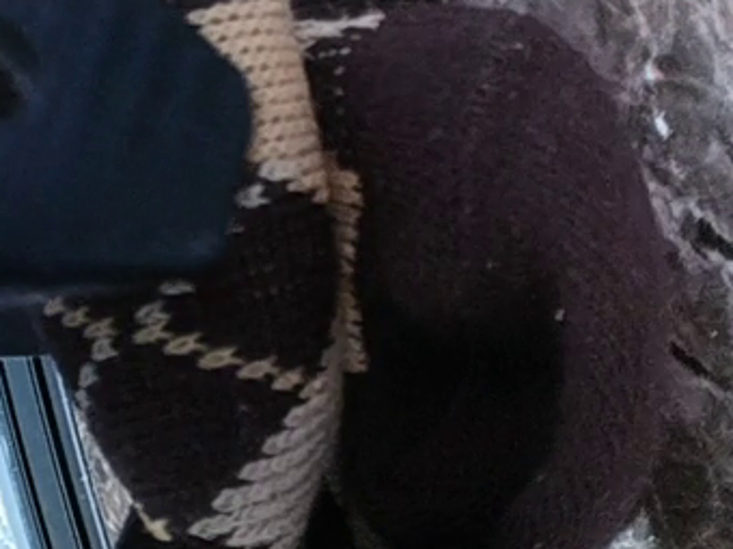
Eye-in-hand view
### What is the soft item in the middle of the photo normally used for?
Wearing to keep warm

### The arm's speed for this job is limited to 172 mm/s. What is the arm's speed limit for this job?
172 mm/s

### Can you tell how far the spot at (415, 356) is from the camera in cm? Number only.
7.4

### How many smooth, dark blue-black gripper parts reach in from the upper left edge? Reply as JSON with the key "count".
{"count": 1}

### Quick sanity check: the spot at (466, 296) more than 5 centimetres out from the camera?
Yes.

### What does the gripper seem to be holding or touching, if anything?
It seems to be touching dark knitted fabric with a beige pattern.

